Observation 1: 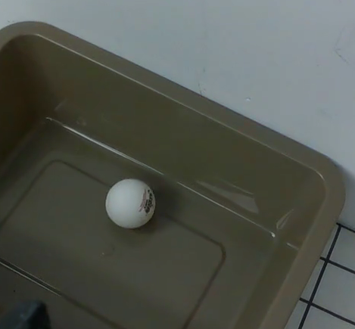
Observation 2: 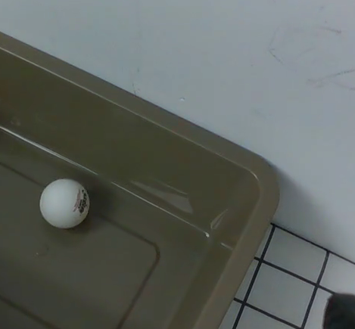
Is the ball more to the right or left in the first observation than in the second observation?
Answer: right
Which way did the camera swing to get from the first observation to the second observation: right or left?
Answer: right
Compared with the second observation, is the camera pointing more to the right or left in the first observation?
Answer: left
